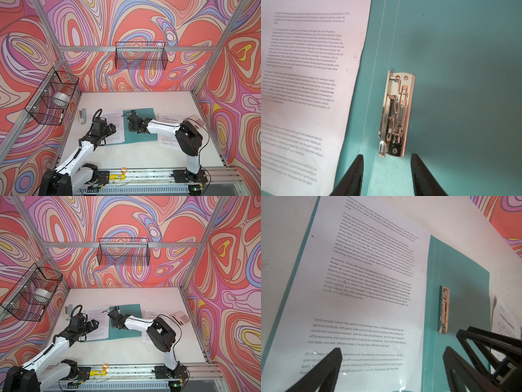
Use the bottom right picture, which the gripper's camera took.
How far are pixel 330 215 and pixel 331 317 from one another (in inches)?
5.42

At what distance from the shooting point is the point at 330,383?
83mm

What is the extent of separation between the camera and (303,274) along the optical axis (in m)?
0.138

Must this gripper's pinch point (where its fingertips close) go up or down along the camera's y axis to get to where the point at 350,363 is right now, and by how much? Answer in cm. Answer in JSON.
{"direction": "down", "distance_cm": 4.0}

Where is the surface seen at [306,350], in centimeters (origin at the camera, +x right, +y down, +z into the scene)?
(-10.3, 6.3, 13.1)

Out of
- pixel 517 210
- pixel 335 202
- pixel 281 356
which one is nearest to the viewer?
pixel 281 356

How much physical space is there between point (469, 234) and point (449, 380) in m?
0.396

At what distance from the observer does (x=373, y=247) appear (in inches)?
7.29

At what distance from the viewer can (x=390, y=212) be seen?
0.209 meters

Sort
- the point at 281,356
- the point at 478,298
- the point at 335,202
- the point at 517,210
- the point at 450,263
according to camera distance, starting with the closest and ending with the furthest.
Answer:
1. the point at 281,356
2. the point at 335,202
3. the point at 450,263
4. the point at 478,298
5. the point at 517,210

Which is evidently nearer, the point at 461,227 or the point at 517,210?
the point at 461,227

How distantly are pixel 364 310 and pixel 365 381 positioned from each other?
9.4 centimetres

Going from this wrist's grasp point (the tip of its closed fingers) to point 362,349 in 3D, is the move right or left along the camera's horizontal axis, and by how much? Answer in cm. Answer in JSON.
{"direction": "left", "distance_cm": 4.1}

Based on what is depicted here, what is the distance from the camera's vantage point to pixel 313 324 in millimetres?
138

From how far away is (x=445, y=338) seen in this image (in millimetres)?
242

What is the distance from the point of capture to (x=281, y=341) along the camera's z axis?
123mm

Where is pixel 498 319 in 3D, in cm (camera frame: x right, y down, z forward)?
(35.9, 7.8, 36.9)

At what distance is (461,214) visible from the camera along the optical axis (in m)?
0.331

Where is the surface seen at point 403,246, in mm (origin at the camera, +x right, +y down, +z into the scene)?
(23, -89, 215)

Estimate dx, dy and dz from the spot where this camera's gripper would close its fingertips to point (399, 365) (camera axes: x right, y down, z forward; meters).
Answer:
(0.014, 0.062, 0.090)

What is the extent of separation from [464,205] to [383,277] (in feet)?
1.239

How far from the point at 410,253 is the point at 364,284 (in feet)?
0.375

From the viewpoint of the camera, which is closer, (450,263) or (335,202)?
(335,202)

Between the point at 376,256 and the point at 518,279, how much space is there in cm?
67.4

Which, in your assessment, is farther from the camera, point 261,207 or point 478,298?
point 478,298

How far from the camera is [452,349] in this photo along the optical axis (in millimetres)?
88

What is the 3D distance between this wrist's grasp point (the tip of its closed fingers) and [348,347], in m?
0.085
